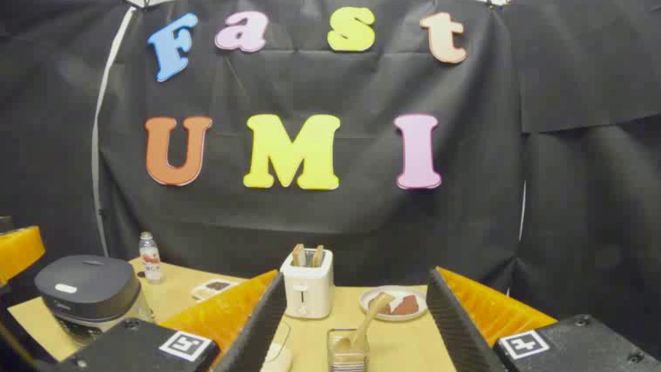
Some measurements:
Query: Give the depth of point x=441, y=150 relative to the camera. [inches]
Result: 38.7 in.
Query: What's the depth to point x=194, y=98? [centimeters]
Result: 103.7 cm.
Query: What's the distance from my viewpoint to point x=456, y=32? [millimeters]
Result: 979 mm.
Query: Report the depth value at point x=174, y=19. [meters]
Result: 1.031 m.
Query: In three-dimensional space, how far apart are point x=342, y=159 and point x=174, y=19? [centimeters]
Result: 119.5 cm.
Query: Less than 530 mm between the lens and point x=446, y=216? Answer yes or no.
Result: No.
